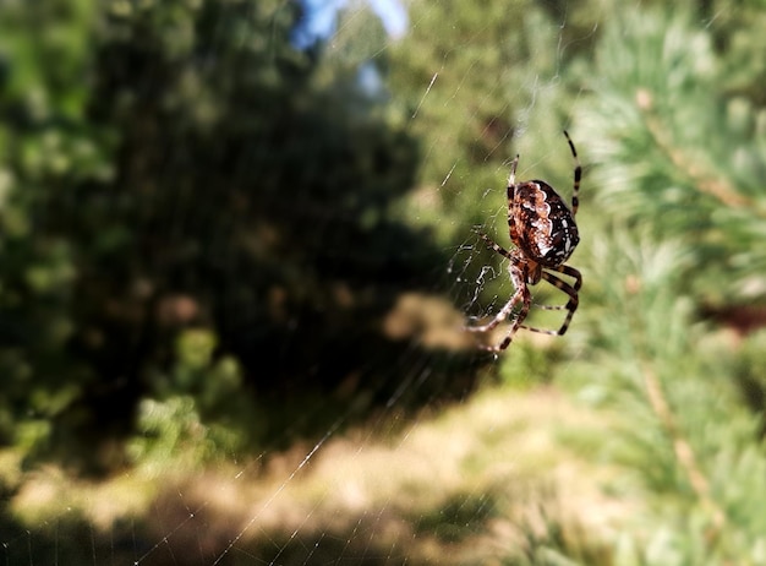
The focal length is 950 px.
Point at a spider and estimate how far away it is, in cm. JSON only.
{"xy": [536, 249], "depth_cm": 13.1}
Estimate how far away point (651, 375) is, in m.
0.100
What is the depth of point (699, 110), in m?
0.094
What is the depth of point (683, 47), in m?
0.098
